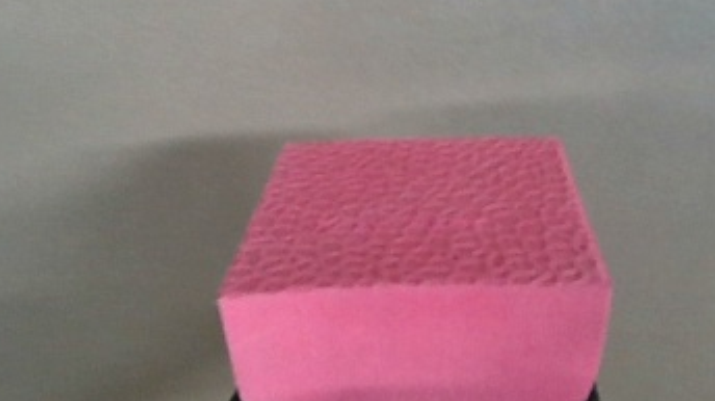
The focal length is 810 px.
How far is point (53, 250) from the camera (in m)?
0.226
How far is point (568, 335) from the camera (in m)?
0.125
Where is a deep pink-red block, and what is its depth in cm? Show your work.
Location: (416, 287)
Edge pixels: (232, 363), (601, 345)
Size in the image = sqrt((601 - 232)^2 + (363 - 345)^2) = 369 px
True size ≈ 5.8 cm
Distance = focal length * true size / size in the image = 810 * 5.8 / 369 = 12.7 cm
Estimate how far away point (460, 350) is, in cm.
12.4
